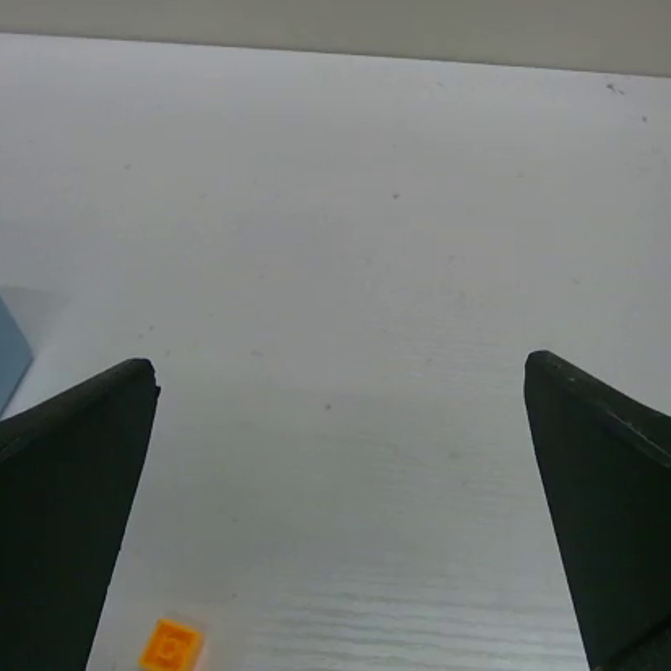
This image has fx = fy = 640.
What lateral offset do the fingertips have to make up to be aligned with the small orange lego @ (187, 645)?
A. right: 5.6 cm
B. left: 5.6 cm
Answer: B.
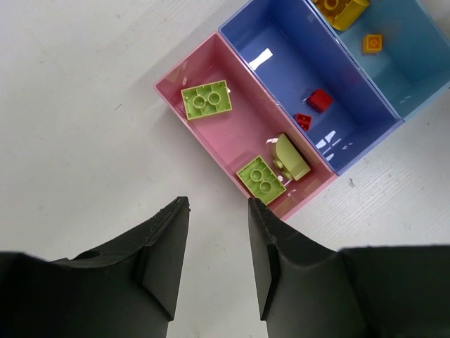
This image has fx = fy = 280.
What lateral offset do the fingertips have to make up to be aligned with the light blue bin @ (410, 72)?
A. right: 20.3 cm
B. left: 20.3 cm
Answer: A.
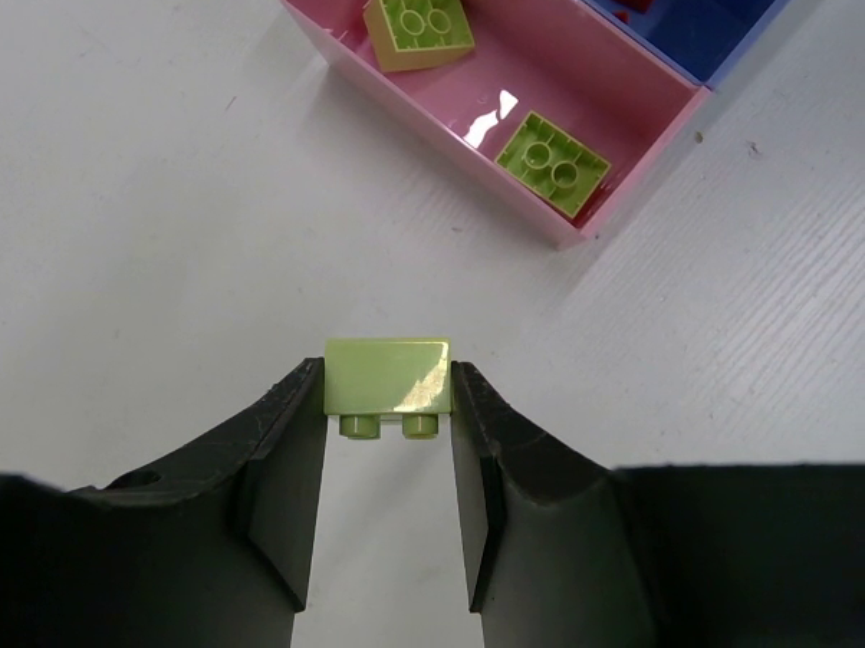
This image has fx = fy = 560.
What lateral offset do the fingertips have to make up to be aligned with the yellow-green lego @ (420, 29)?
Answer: Right: 1.2 cm
